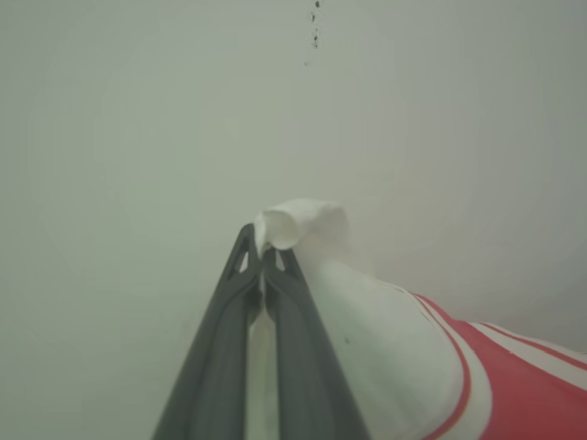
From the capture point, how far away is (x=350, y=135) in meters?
0.43

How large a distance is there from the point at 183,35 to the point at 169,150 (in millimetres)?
151

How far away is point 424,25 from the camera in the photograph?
425 millimetres

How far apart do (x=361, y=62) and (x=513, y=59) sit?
242 millimetres

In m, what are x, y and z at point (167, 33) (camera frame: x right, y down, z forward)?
(-0.161, -0.241, 0.360)

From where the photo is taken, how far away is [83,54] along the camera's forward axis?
13.34 inches

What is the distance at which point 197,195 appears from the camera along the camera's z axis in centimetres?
39.0

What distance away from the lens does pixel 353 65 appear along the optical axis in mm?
417

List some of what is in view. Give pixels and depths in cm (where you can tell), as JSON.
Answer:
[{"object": "pale wall", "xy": [68, 121], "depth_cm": 34.3}, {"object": "garment", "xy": [534, 397]}]

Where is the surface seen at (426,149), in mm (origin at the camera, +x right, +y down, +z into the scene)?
(202, -108, 461)

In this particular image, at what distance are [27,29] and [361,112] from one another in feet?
1.45

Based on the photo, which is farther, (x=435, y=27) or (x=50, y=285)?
(x=435, y=27)

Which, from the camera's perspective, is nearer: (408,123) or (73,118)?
(73,118)

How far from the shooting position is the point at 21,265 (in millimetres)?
344

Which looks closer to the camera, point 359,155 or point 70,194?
point 70,194

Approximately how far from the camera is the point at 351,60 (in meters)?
0.42

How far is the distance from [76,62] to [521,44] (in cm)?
63.2

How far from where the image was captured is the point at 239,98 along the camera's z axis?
0.39 meters
